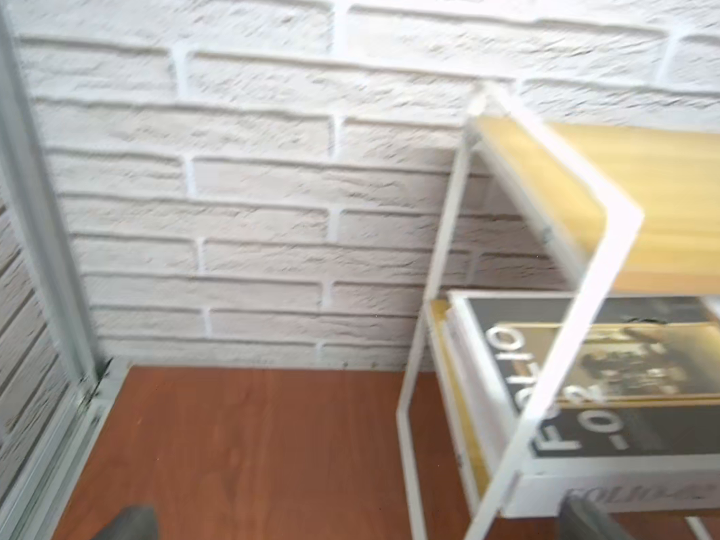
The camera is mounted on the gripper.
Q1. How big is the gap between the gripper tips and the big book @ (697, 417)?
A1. 30.2 cm

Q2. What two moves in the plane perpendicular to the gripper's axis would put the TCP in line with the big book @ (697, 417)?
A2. right by 22.0 cm, down by 13.4 cm

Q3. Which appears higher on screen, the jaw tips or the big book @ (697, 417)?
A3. the big book @ (697, 417)

